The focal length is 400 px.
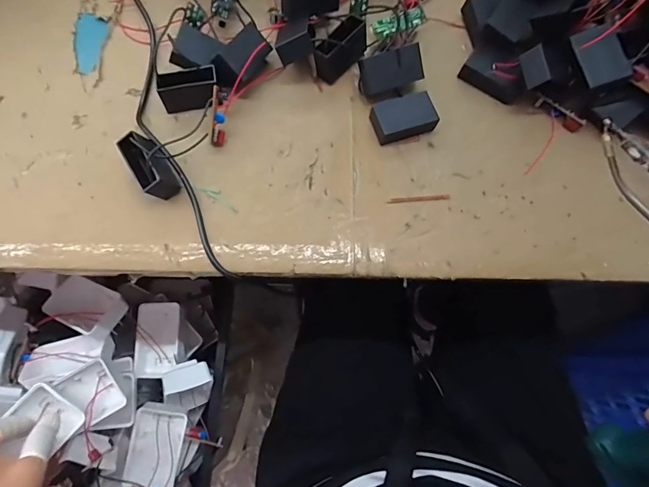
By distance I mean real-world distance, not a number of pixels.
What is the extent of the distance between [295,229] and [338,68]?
0.141 meters

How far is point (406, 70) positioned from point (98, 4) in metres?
0.288

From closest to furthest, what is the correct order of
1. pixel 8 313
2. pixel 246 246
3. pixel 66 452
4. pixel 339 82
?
pixel 246 246
pixel 339 82
pixel 66 452
pixel 8 313

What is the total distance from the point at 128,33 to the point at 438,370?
0.498m

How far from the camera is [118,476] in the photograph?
42.4 centimetres

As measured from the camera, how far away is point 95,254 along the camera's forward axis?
297mm

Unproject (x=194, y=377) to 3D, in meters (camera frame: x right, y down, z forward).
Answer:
(-0.151, 0.155, 0.455)

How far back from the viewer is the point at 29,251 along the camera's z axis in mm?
290

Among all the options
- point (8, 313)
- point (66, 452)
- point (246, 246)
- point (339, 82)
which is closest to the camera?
point (246, 246)

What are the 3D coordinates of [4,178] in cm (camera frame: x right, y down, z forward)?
(-26.2, -5.3, 31.0)

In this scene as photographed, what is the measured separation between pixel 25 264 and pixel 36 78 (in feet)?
0.556

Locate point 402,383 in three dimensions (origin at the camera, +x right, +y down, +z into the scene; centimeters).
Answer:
(9.2, 16.8, 48.5)

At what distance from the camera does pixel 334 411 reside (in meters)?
0.456

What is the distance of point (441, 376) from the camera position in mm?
503

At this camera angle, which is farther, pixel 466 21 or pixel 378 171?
pixel 466 21

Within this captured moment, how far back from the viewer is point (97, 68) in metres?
0.340

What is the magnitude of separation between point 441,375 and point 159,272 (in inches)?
14.47

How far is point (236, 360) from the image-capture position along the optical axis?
39.31 inches

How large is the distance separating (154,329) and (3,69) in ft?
1.041

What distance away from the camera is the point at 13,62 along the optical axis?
33.9cm

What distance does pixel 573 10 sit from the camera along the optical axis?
0.312m

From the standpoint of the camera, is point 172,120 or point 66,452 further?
point 66,452

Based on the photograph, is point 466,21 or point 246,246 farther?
point 466,21
